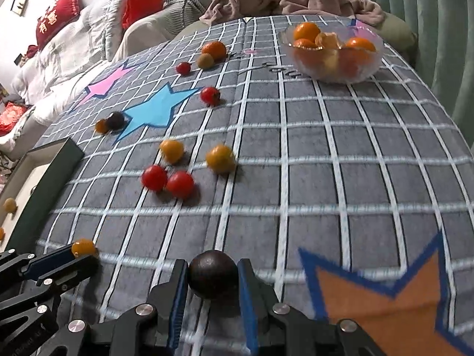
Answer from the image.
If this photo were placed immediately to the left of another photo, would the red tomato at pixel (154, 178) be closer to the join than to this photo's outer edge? no
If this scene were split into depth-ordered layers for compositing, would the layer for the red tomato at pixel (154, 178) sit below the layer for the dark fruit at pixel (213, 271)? yes
